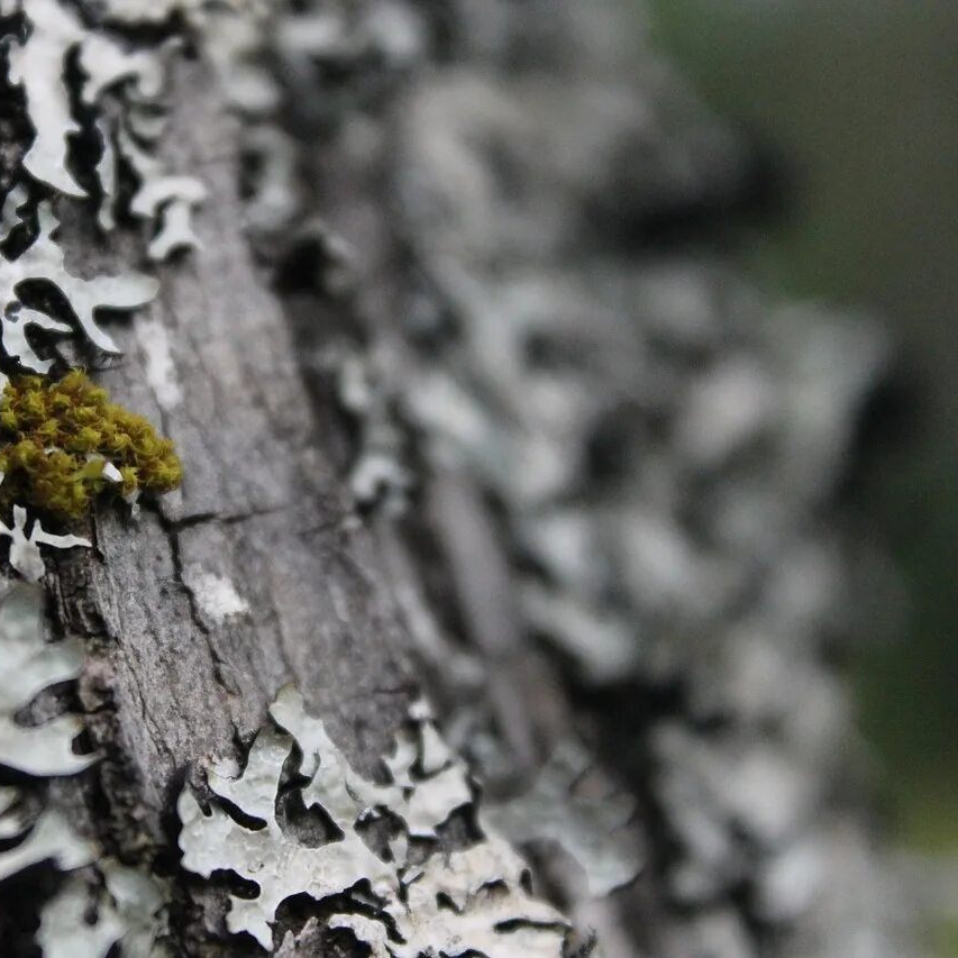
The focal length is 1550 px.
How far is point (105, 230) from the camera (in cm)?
13.5
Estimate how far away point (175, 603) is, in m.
0.124
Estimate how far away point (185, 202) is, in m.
0.142
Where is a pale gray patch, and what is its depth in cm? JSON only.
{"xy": [353, 860], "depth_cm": 12.1}
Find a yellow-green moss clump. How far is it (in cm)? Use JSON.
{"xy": [76, 446], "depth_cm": 12.0}
